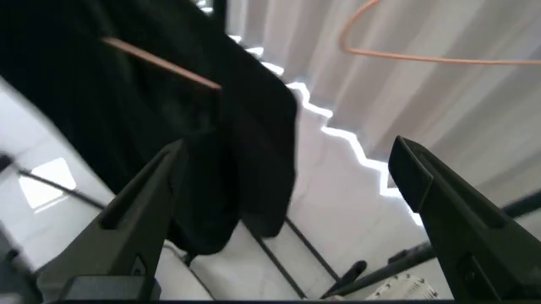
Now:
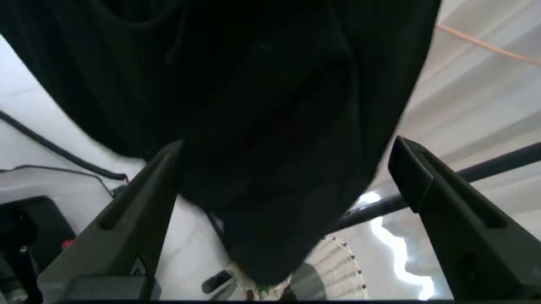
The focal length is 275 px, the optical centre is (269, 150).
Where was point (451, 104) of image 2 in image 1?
[515, 99]
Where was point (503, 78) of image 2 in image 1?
out of view
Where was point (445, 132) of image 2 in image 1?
[516, 130]
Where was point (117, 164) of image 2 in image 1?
hidden
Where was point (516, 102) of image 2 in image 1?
out of view
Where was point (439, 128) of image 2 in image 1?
[509, 128]
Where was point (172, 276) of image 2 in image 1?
out of view
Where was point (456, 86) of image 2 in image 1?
[516, 79]
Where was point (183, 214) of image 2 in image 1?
[252, 264]
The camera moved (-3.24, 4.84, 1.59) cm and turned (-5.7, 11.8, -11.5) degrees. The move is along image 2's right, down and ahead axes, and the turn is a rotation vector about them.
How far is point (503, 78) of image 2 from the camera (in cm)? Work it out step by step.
Match in image 1: out of view, so can't triangulate
Depth ≈ 75.1 cm
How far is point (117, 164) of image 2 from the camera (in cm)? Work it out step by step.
Match in image 1: hidden, so can't triangulate
Depth ≈ 93.7 cm
